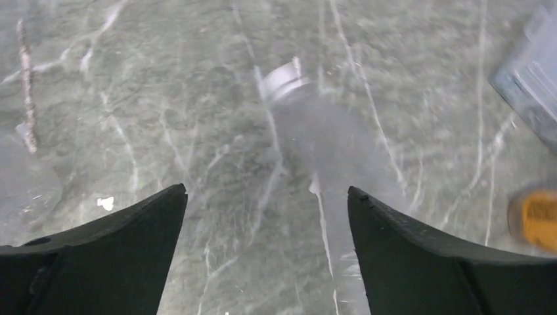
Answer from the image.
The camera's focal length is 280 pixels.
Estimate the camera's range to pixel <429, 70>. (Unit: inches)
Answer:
12.2in
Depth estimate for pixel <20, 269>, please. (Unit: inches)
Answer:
2.2in
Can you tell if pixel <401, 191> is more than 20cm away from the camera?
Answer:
yes
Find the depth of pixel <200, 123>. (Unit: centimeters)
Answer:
24.7cm
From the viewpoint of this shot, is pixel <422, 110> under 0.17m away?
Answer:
no
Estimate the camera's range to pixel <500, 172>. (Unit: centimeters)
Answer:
32.4cm
